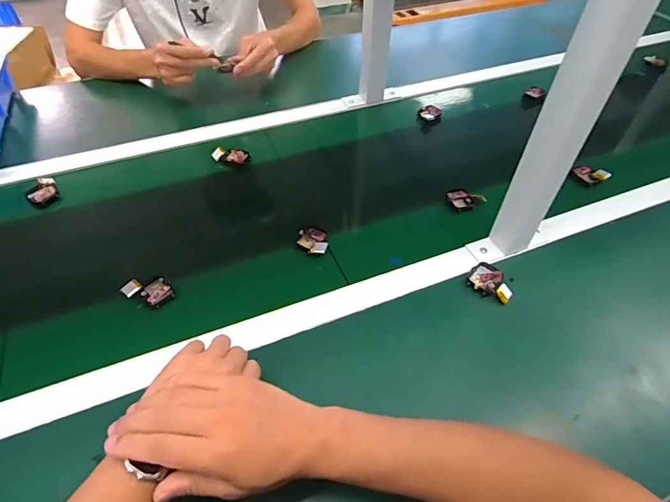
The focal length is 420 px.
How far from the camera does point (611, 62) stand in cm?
38.5

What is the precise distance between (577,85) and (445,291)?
26.6cm

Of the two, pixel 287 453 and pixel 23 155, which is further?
pixel 23 155

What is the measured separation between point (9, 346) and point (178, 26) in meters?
0.745

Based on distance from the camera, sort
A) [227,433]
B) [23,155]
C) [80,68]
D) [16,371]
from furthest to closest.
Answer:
[80,68] > [23,155] > [16,371] > [227,433]

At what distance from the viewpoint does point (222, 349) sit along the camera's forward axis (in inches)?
15.79

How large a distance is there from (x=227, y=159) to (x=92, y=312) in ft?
1.028

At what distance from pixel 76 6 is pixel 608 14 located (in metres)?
0.934

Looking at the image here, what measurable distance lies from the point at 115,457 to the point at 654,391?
52.7 centimetres

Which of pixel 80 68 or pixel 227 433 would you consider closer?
pixel 227 433

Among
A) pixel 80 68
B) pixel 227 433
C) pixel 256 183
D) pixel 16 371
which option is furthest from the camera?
pixel 256 183

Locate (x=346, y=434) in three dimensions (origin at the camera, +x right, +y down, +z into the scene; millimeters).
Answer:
(9, 147, 337)

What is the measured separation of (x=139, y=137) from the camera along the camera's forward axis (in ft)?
2.730

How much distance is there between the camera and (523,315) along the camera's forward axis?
57.7cm

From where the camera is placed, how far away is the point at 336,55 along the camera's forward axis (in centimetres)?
102.4

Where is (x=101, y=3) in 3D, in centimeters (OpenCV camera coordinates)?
(-46.8, -49.6, 84.1)

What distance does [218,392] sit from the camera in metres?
0.331

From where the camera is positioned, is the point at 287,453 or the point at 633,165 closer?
the point at 287,453

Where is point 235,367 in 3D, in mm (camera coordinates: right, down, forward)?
(-91, 106, 383)

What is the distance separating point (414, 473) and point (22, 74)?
2.431m

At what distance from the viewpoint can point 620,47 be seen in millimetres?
373

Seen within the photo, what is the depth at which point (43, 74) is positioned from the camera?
206.1 centimetres

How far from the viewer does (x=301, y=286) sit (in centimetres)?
60.2
